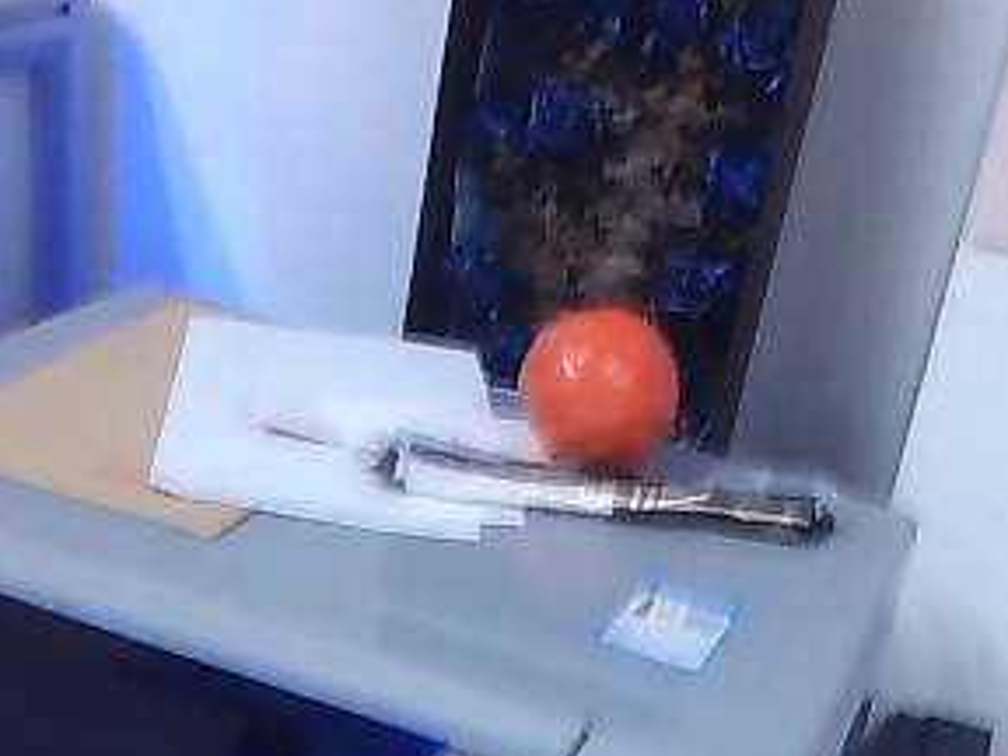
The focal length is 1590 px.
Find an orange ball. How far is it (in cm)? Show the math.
Position in the image: (596, 369)
Edge pixels: (600, 306), (600, 463)
Apparent size = 463 - 306 = 157 px
Real size ~ 7.6 cm
Distance = focal length * real size / apparent size = 1590 * 7.6 / 157 = 77.0 cm
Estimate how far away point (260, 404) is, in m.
0.760
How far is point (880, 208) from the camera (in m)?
1.073
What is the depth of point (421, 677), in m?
0.590
